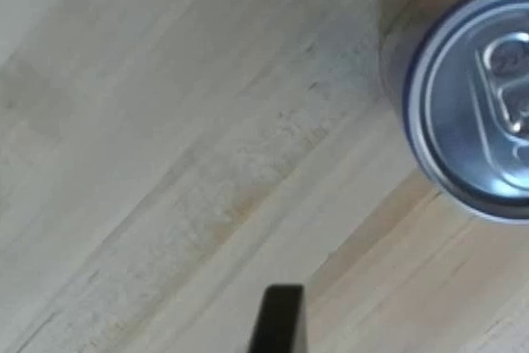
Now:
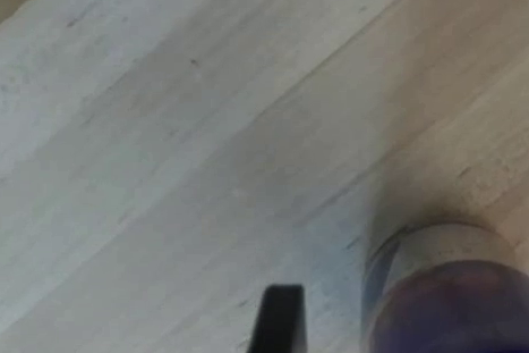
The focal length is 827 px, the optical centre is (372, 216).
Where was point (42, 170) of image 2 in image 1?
out of view
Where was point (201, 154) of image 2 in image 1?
out of view
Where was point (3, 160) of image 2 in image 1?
out of view
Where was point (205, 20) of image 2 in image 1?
out of view
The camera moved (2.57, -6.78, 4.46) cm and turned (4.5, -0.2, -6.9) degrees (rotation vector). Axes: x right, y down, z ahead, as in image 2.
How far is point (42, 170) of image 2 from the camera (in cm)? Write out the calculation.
Match in image 1: out of view, so can't triangulate
Depth ~ 25.6 cm
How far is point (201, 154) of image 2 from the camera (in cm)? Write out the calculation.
Match in image 1: out of view, so can't triangulate
Depth ~ 25.6 cm
